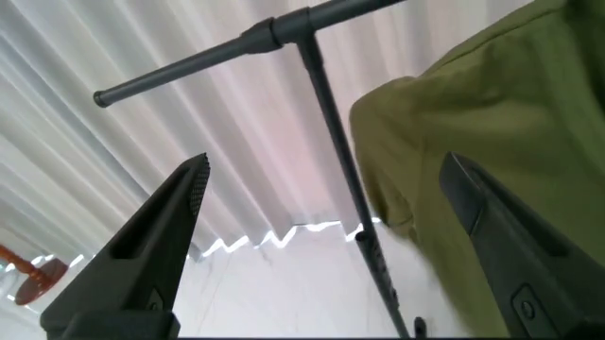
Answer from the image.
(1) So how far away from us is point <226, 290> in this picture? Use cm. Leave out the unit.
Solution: 157.7
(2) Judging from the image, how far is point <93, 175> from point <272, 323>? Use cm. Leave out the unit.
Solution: 120.8
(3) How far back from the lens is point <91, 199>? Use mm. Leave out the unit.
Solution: 1760
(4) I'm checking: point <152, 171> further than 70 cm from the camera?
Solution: Yes.
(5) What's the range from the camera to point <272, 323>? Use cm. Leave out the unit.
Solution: 133.1
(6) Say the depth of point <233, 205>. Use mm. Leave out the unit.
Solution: 1579
